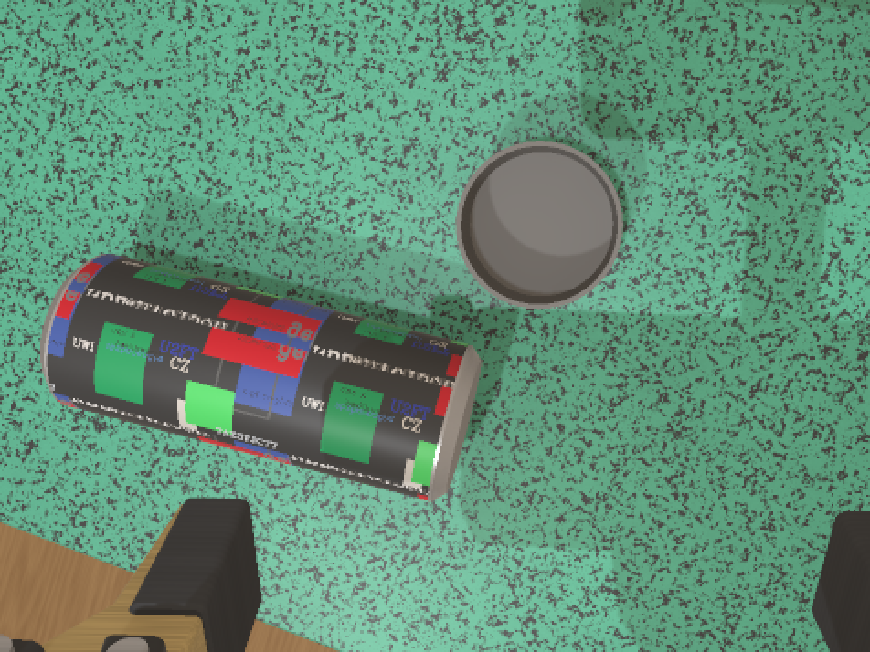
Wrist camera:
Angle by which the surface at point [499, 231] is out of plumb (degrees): 90
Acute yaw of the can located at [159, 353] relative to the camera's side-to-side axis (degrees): 13
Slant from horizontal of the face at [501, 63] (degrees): 0
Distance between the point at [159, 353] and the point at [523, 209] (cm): 12.6
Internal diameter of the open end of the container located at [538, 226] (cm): 5.0
